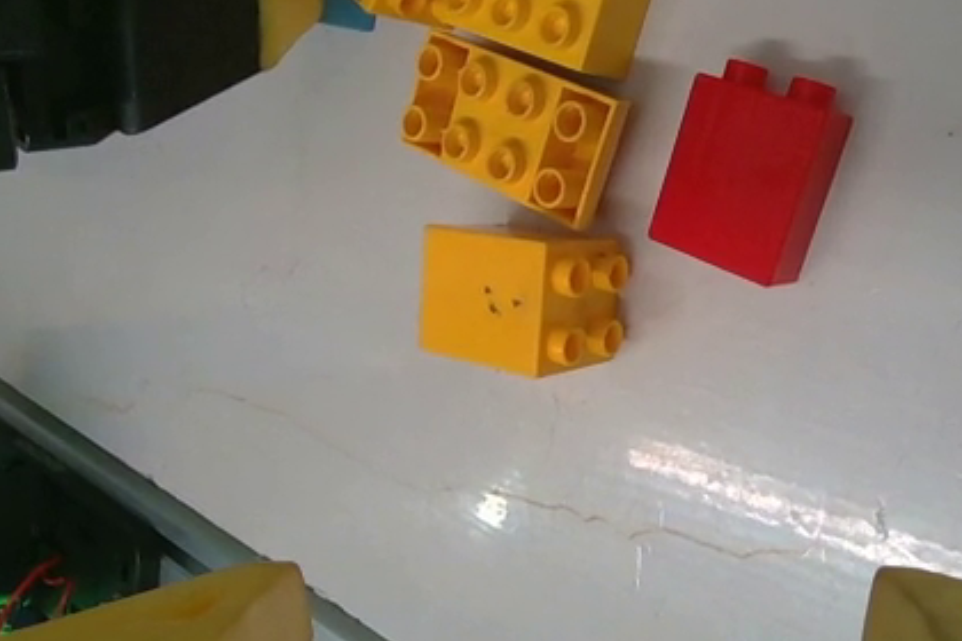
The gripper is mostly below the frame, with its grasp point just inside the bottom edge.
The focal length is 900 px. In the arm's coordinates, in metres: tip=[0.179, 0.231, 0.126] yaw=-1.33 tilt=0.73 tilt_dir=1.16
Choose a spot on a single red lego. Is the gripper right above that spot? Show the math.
Single red lego: pixel (752, 177)
Spot straight below the gripper: (906, 426)
Offset right in the picture ≈ -0.029 m
Offset up in the picture ≈ 0.051 m
Picture right, in the arm's axes = (cos(yaw), sin(yaw)) = (cos(-1.33), sin(-1.33)) = (0.238, -0.971)
Picture up, in the arm's axes = (-sin(yaw), cos(yaw)) = (0.971, 0.238)
Move = offset right × picture right + offset up × picture up = -0.029 × (0.238, -0.971) + 0.051 × (0.971, 0.238) = (0.043, 0.040) m
Goal = tip + move = (0.179, 0.231) + (0.043, 0.040) = (0.222, 0.271) m
Length of the move = √(0.043² + 0.040²) = 0.059 m
Lined up (within 0.02 m)? 0.059 ≥ 0.02, so no
